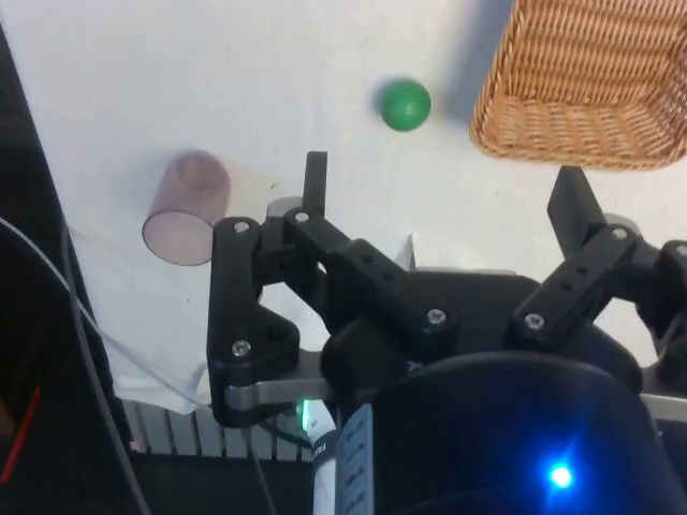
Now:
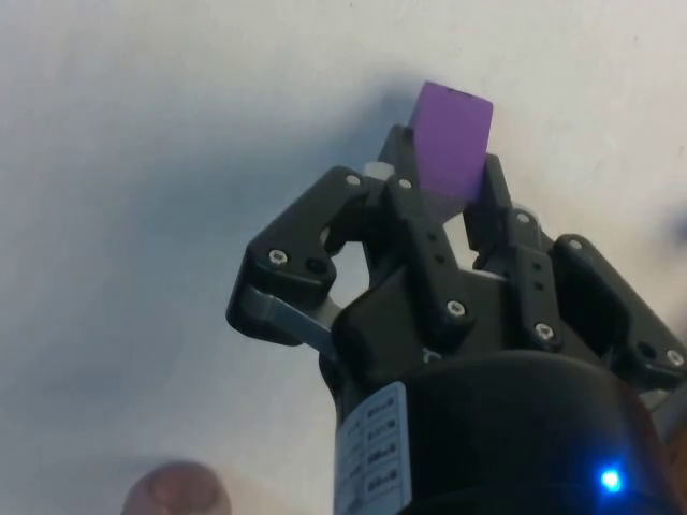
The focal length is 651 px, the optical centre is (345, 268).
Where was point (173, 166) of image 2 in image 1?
out of view
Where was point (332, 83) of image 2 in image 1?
out of view
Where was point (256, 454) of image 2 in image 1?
[235, 138]
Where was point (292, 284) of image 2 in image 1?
moved
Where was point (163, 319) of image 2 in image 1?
[147, 46]
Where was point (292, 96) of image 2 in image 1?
out of view
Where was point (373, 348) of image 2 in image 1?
moved
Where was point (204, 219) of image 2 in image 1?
out of view
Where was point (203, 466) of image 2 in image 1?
[206, 152]
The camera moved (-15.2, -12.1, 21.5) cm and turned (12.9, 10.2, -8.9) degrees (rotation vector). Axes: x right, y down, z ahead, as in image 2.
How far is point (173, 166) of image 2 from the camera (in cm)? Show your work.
Match in image 1: out of view, so can't triangulate
Depth by eye ≈ 29.1 cm
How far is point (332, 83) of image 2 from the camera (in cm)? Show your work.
Match in image 1: out of view, so can't triangulate
Depth by eye ≈ 27.1 cm
